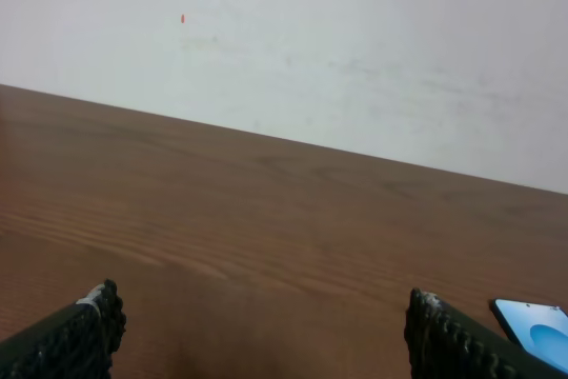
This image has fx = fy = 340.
Say whether the phone @ x=536, y=325 is left of the gripper. Reply YES or NO.
NO.
What's the forward offset of the phone @ x=536, y=325 from the fingertips along the tool axis?
16.0 cm.
In the gripper frame, what's the up/down move from the current aim to the phone @ x=536, y=325?
Down: 18.3 cm.
